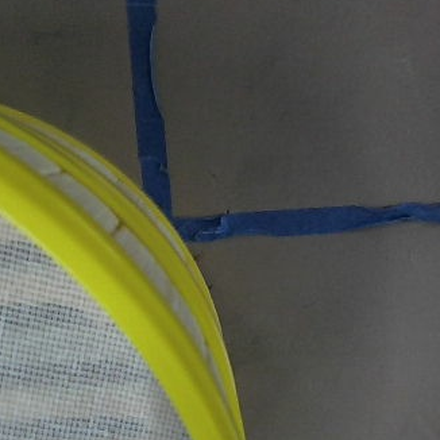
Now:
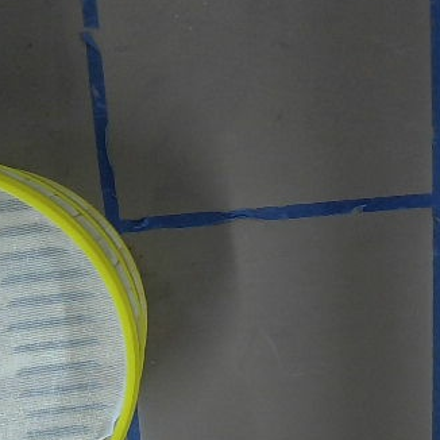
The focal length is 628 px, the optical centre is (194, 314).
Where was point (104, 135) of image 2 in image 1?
[151, 46]
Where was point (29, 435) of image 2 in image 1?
out of view
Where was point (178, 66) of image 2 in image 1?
out of view
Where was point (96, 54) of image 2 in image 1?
out of view
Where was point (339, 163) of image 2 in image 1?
out of view
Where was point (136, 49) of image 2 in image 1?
out of view
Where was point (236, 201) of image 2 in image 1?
[399, 188]
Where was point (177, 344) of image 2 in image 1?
out of view
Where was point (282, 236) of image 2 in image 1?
out of view
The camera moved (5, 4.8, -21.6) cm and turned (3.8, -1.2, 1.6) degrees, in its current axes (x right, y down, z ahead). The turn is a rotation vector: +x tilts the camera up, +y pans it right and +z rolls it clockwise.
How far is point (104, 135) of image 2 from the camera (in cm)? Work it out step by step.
In image 1: (151, 46)
Lens distortion: small
Corrected for the turn = (151, 46) rotated by (-3.8, 1.2, -1.6) degrees = (158, 95)
Shift in x = 158 - 104 = 54 px
Pixels from centre = 158 - 194 = -36 px
Depth = (focal length * move right - pixels from centre * move ahead) / shift = (628 * 5 - (-36) * (-21.6)) / 54 = (3140 - 777.6) / 54 = 2362.4 / 54 = 43.7 cm
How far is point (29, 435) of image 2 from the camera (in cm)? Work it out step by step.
In image 1: out of view, so can't triangulate
Depth by eye ~ 38.7 cm
